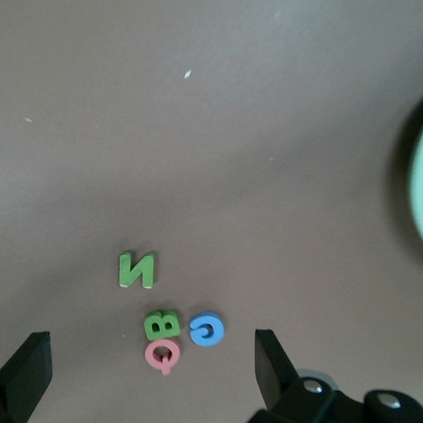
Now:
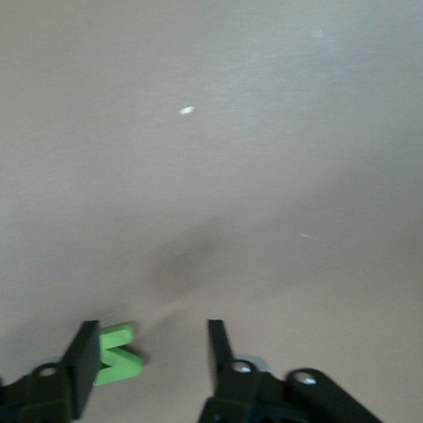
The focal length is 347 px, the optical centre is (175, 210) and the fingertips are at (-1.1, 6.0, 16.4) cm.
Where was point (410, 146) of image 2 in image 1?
[345, 93]
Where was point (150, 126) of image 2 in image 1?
[163, 86]
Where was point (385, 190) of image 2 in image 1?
[327, 126]
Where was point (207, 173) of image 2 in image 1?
[203, 118]
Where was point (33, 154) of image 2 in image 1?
[83, 110]
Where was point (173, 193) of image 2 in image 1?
[180, 133]
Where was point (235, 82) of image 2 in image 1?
[220, 52]
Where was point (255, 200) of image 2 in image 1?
[235, 136]
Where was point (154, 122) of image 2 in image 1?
[165, 84]
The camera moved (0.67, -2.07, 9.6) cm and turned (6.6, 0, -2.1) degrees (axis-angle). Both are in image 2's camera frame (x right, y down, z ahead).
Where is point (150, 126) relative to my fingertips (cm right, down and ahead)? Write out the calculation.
In image 1: (163, 86)
Lens distortion: small
With the camera's turn undone = (163, 86) rotated by (-6.6, 0, 2.1) degrees = (167, 129)
Disparity in x = 167 - 150 = 17 px
Pixels from centre = 167 - 175 = -8 px
Depth = (focal length * move right - pixels from centre * move ahead) / disparity = (347 * 0.67 - (-8) * 9.6) / 17 = (232.49 - (-76.8)) / 17 = 309.29 / 17 = 18.2 cm
Right of the camera = (x - centre x) * depth / focal length = (150 - 175) * 18.2 / 347 = -1.3 cm
Down from the camera = (y - centre y) * depth / focal length = (126 - 210) * 18.2 / 347 = -4.4 cm
Offset = (right, down, depth) - fingertips = (-1.3, -4.4, 18.2) - (-1.1, 6.0, 16.4) = (-0.2, -10.4, 1.8) cm
Between the fingers? no
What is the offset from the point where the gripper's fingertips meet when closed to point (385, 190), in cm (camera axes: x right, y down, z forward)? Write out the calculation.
In image 1: (327, 126)
Lens distortion: small
With the camera's turn undone = (327, 126) rotated by (-6.6, 0, 2.1) degrees = (326, 173)
Disparity in x = 326 - 385 = -59 px
Pixels from centre = 326 - 175 = 151 px
Depth = (focal length * move right - pixels from centre * move ahead) / disparity = (347 * 0.67 - 151 * 9.6) / (-59) = (232.49 - 1449.6) / (-59) = -1217.11 / (-59) = 20.6 cm
Right of the camera ≈ 12.6 cm
Down from the camera ≈ -1.2 cm
Offset = (right, down, depth) - fingertips = (12.6, -1.2, 20.6) - (-1.1, 6.0, 16.4) = (13.7, -7.2, 4.2) cm
Between the fingers? no
